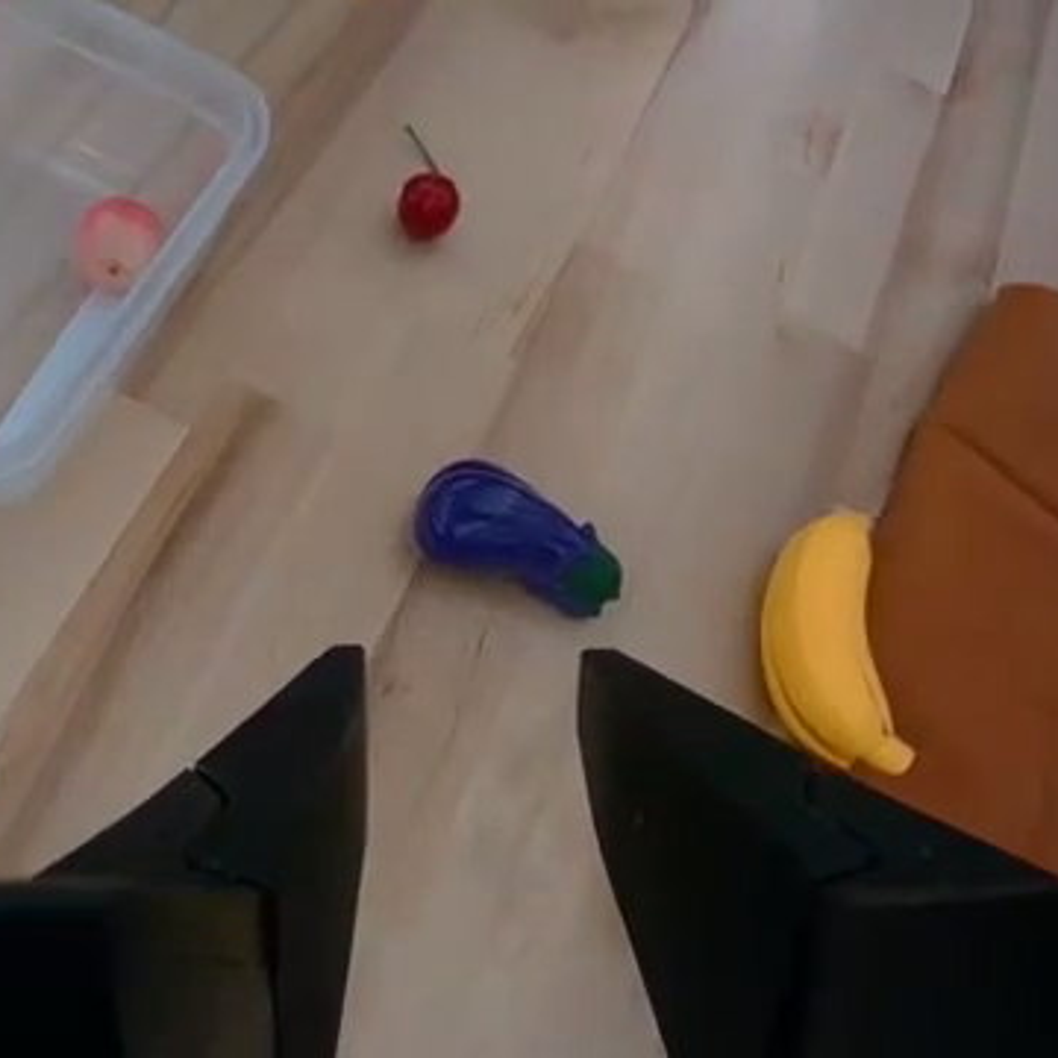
In the real world, how wide is the eggplant? Give it in cm. Answer in JSON.
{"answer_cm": 3.0}
What would a ruler say the eggplant is, lengthwise? Give it in cm. Answer in JSON.
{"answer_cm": 7.3}
Give me the depth of the eggplant. Give it in cm. Answer in JSON.
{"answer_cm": 31.4}
